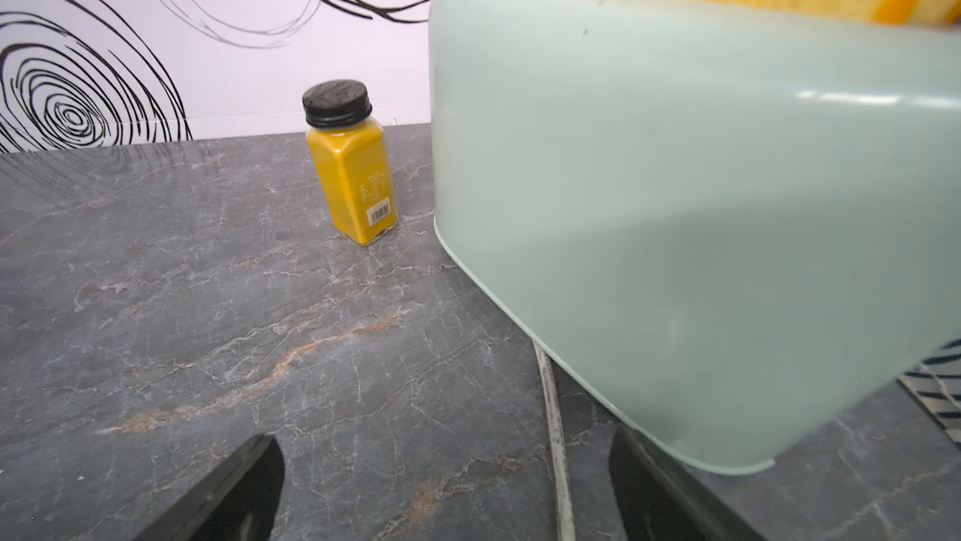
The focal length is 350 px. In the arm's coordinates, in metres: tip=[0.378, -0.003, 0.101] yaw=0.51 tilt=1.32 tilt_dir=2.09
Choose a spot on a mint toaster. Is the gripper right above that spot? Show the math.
Mint toaster: pixel (688, 207)
Spot straight below the gripper: (458, 538)
Offset right in the image ≈ 0.074 m
Offset up in the image ≈ 0.048 m
Image right, in the arm's axes = (cos(yaw), sin(yaw)) = (cos(0.51), sin(0.51)) = (0.873, 0.488)
Image up, in the arm's axes = (-sin(yaw), cos(yaw)) = (-0.488, 0.873)
Move = offset right * image right + offset up * image up = 0.074 * (0.873, 0.488) + 0.048 * (-0.488, 0.873) = (0.041, 0.078) m
Target = tip + move = (0.378, -0.003) + (0.041, 0.078) = (0.419, 0.075) m
Distance to move = sqrt(0.041^2 + 0.078^2) = 0.088 m
Lined up (within 0.02 m)? 0.088 >= 0.02, so no
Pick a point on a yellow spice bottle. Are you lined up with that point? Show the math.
Yellow spice bottle: pixel (350, 173)
Spot straight below the gripper: (458, 538)
Offset right in the image ≈ -0.067 m
Offset up in the image ≈ 0.175 m
Image right, in the arm's axes = (cos(yaw), sin(yaw)) = (cos(0.51), sin(0.51)) = (0.873, 0.488)
Image up, in the arm's axes = (-sin(yaw), cos(yaw)) = (-0.488, 0.873)
Move = offset right * image right + offset up * image up = -0.067 * (0.873, 0.488) + 0.175 * (-0.488, 0.873) = (-0.144, 0.120) m
Target = tip + move = (0.378, -0.003) + (-0.144, 0.120) = (0.234, 0.117) m
Distance to move = sqrt((-0.144)^2 + 0.120^2) = 0.187 m
Lined up (within 0.02 m)? 0.187 >= 0.02, so no
